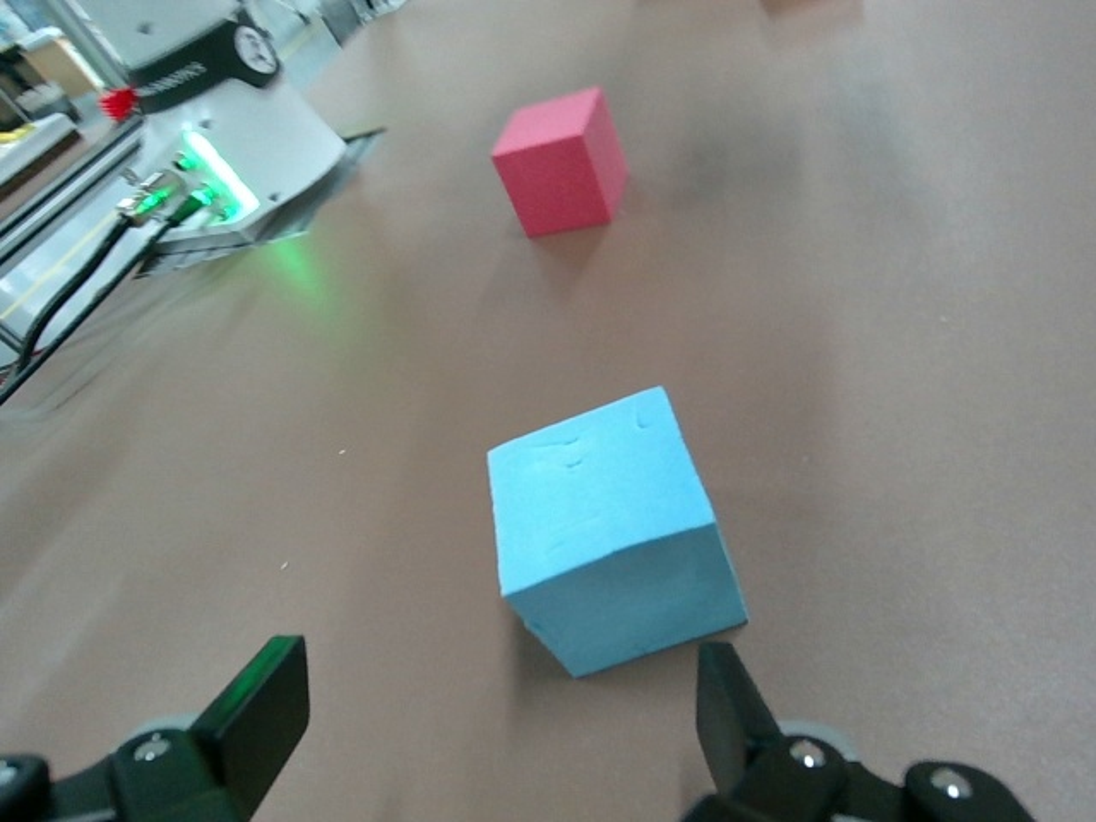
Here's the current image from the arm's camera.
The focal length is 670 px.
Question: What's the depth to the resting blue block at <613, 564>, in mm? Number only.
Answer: 185

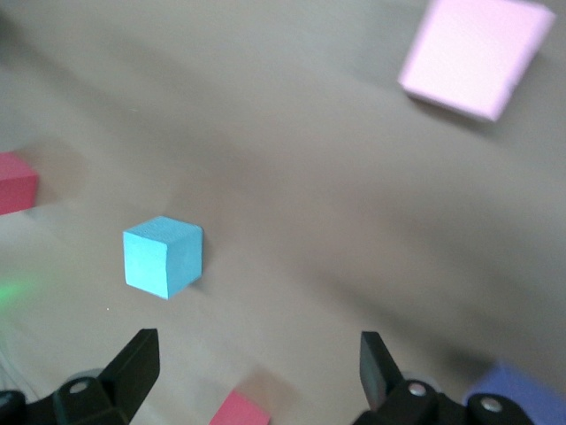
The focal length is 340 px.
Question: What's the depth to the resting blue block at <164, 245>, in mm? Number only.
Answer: 341

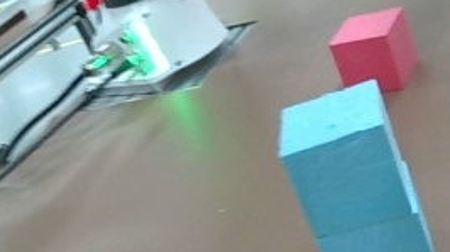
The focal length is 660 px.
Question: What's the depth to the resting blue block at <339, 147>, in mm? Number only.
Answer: 358

